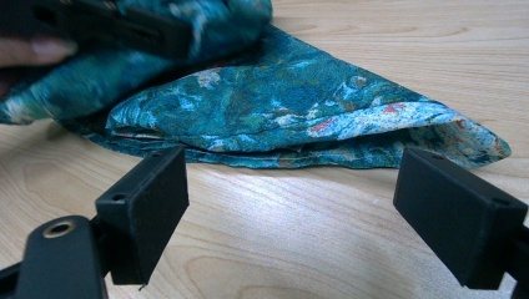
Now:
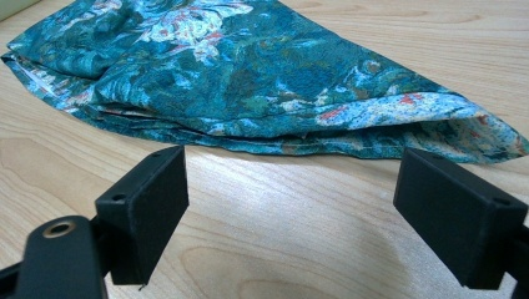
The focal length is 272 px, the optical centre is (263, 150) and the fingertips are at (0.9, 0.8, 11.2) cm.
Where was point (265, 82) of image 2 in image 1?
[261, 101]
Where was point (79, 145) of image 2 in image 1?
[95, 167]
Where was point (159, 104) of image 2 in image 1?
[164, 124]
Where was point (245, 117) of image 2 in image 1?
[242, 133]
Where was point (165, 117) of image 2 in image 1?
[171, 137]
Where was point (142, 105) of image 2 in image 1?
[150, 126]
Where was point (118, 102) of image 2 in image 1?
[129, 125]
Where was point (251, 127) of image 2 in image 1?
[248, 142]
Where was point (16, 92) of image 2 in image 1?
[42, 123]
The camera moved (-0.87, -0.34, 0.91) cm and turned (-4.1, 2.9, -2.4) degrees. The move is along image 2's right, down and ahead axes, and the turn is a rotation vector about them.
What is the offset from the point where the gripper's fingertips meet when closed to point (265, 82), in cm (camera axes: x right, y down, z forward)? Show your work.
Match in image 1: (261, 101)
Lens distortion: small
Without the rotation = (261, 101) rotated by (4.1, -2.9, 2.4) degrees = (250, 80)
Disparity in x = 250 - 265 = -15 px
Pixels from centre = 250 - 263 = -13 px
Depth = (focal length · move right - pixels from centre · move ahead) / disparity = (272 · (-0.87) - (-13) · 0.91) / (-15) = (-236.64 - (-11.83)) / (-15) = -224.81 / (-15) = 15.0 cm
Right of the camera = (x - centre x) · depth / focal length = (265 - 263) · 15.0 / 272 = 0.1 cm
Down from the camera = (y - centre y) · depth / focal length = (82 - 150) · 15.0 / 272 = -3.8 cm
Offset = (right, down, depth) - fingertips = (0.1, -3.8, 15.0) - (0.9, 0.8, 11.2) = (-0.8, -4.6, 3.8) cm
Between the fingers? no
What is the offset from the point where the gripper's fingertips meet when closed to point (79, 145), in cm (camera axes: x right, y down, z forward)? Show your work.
Match in image 1: (95, 167)
Lens distortion: small
Without the rotation = (95, 167) rotated by (4.1, -2.9, 2.4) degrees = (75, 140)
Disparity in y = 140 - 145 = -5 px, too small to triangulate
Depth ≈ 17.3 cm
Right of the camera ≈ -11.9 cm
Down from the camera ≈ -0.3 cm
Offset = (right, down, depth) - fingertips = (-11.9, -0.3, 17.3) - (0.9, 0.8, 11.2) = (-12.8, -1.1, 6.1) cm
Between the fingers? no
